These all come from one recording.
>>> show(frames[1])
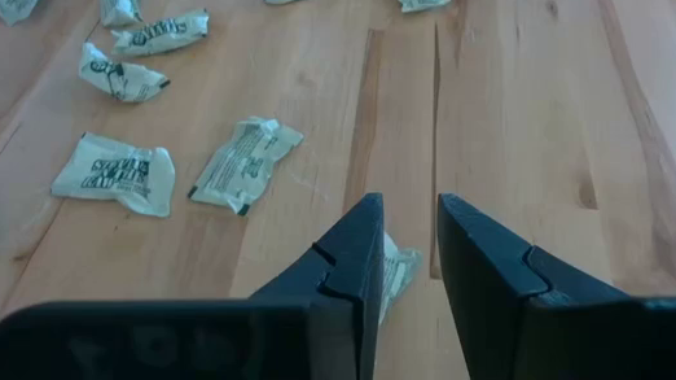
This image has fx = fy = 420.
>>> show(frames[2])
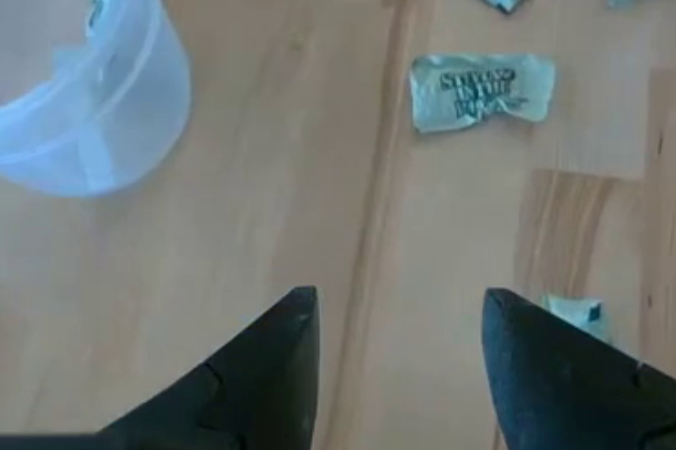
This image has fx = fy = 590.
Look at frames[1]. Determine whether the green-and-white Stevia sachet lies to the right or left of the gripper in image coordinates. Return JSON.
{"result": "left"}

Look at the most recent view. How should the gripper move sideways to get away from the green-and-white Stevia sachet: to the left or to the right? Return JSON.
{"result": "left"}

